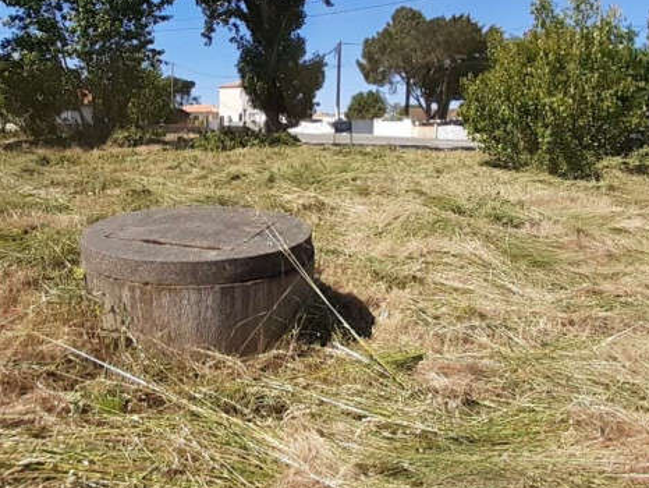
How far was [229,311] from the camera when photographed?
236 cm

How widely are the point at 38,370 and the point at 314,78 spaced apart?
35.1 m

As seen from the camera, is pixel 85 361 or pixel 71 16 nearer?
pixel 85 361

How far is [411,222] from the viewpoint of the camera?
4.70 m

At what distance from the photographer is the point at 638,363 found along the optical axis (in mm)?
2589

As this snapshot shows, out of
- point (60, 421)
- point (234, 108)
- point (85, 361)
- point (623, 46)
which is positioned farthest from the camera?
point (234, 108)

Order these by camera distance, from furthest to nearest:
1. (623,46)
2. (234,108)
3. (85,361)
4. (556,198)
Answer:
(234,108) → (623,46) → (556,198) → (85,361)

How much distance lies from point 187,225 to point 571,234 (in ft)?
11.9

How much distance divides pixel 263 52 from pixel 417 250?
1374cm

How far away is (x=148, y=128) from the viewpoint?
15.6m

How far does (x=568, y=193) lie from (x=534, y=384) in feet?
17.8

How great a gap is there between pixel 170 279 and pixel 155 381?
1.52 feet

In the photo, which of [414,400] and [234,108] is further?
[234,108]

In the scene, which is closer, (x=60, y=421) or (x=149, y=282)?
(x=60, y=421)

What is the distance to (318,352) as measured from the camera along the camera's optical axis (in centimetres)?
266

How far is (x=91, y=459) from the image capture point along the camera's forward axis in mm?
1625

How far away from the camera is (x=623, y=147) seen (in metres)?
12.1

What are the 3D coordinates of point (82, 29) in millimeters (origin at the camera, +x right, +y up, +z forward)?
(-7175, 6326, 12971)

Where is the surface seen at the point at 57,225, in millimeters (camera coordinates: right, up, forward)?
(-2430, 168, 4060)

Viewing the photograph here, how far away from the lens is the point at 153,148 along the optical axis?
42.6ft

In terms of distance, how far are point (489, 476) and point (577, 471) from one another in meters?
0.29

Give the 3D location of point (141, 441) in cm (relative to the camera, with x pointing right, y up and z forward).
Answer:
(-69, -73, 177)

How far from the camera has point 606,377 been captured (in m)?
2.50
